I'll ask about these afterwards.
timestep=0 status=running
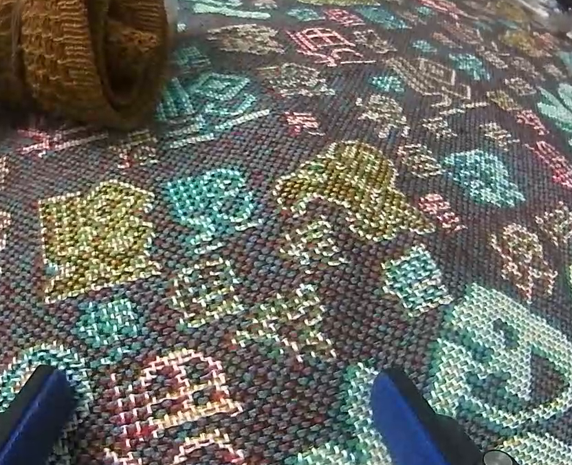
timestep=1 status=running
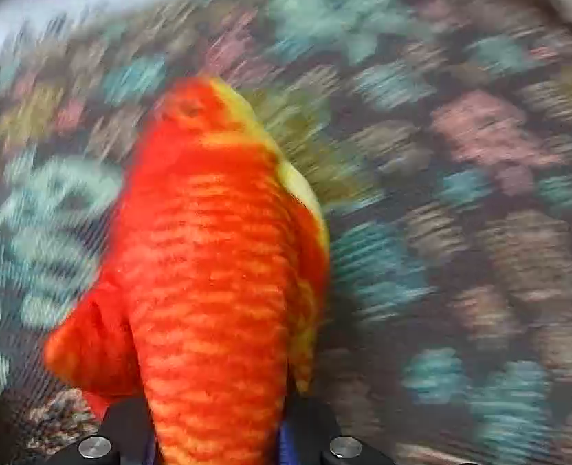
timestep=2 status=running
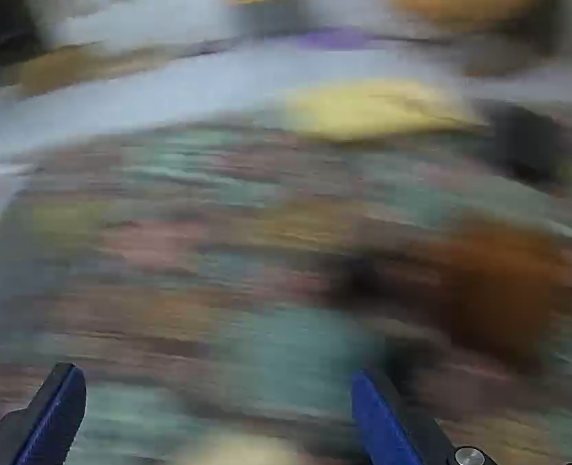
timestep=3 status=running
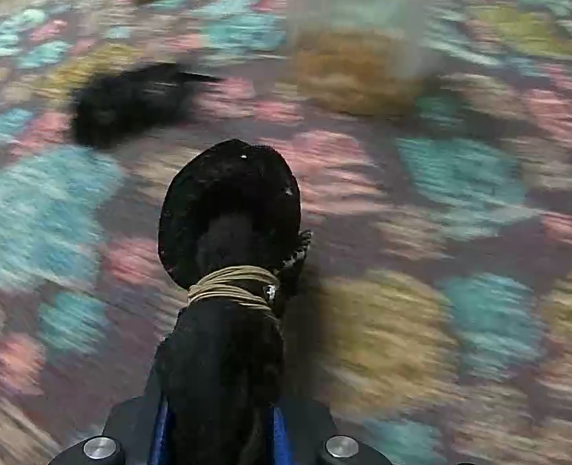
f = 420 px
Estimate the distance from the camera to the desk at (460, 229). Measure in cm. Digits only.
17
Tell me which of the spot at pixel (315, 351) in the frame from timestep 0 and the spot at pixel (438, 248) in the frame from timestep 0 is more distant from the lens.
spot at pixel (438, 248) in the frame from timestep 0
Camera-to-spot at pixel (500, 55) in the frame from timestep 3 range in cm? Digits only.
26
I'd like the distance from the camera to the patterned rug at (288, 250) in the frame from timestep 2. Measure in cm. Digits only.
36
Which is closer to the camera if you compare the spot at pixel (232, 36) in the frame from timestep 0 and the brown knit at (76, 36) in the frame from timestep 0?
brown knit at (76, 36) in the frame from timestep 0
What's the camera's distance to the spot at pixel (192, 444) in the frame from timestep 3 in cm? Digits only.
8
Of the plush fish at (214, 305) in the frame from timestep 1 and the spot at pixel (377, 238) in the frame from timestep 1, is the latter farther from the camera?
Yes.
